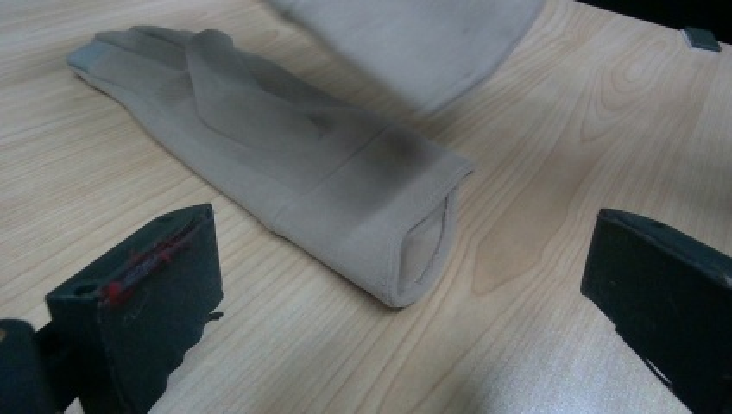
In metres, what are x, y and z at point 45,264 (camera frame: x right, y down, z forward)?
(-0.116, 0.021, 0.134)

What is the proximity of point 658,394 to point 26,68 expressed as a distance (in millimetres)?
346

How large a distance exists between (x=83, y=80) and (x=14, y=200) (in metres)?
0.101

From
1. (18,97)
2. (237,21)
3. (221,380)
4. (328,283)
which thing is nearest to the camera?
(221,380)

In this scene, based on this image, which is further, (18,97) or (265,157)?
(18,97)

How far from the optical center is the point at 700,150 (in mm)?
210

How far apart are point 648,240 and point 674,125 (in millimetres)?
212

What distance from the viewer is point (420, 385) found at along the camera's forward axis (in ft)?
0.374

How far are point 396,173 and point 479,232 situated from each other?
0.044 m

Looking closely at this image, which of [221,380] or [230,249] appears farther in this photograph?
[230,249]

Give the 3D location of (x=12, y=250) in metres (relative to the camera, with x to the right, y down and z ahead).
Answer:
(-0.130, 0.016, 0.137)

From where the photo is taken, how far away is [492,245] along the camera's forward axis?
0.504 ft

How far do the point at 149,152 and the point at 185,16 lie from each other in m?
0.171

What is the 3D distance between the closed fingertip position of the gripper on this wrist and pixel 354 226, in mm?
35

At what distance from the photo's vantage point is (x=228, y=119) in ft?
0.600

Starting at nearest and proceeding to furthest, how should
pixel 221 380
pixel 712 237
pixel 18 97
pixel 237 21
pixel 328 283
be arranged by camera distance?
pixel 221 380 < pixel 328 283 < pixel 712 237 < pixel 18 97 < pixel 237 21

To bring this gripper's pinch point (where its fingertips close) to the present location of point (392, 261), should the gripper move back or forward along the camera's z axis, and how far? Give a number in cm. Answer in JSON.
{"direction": "forward", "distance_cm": 2.0}

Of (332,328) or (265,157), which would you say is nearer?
(332,328)

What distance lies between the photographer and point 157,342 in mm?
64

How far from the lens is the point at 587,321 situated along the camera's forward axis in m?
0.133

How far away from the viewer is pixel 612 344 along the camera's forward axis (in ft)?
0.417

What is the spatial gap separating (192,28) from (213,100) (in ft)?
0.428

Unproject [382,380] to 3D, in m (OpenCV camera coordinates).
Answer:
(0.005, 0.053, 0.114)

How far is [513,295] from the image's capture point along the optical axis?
0.453 feet

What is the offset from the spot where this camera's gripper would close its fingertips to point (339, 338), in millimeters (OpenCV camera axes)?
(-18, 36, 9)

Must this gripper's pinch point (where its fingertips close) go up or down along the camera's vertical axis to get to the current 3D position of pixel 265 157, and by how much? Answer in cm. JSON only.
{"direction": "up", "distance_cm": 3.0}

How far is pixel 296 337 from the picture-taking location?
0.400ft
